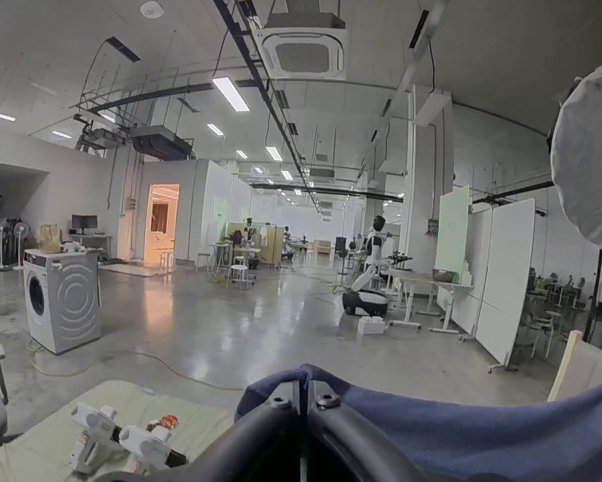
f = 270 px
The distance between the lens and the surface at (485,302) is 276.4 centimeters.
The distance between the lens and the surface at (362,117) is 689.2 centimeters.
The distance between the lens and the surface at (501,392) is 164.2 centimeters.
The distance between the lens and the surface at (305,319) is 360.2 centimeters.
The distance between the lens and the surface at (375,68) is 505.9 centimeters.
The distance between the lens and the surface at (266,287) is 545.3 centimeters.
